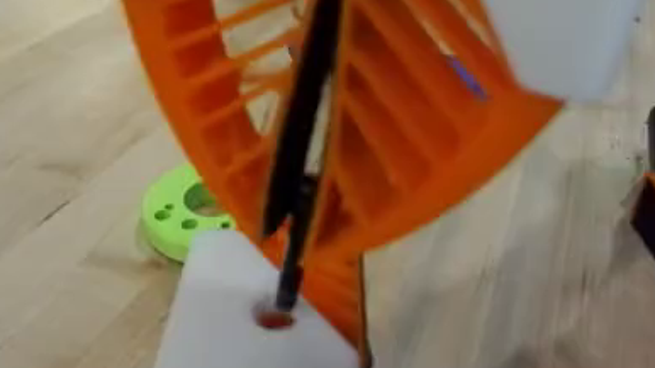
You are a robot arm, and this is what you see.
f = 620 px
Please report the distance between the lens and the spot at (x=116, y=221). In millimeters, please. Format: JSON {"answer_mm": 411}
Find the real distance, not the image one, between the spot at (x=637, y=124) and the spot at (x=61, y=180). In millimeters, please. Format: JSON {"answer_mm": 482}
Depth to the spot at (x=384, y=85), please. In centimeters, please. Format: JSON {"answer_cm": 11.6}
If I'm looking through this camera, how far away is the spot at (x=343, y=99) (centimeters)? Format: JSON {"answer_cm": 12.0}
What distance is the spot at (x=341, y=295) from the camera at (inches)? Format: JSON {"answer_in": 6.5}
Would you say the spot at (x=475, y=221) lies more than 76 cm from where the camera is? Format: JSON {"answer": false}
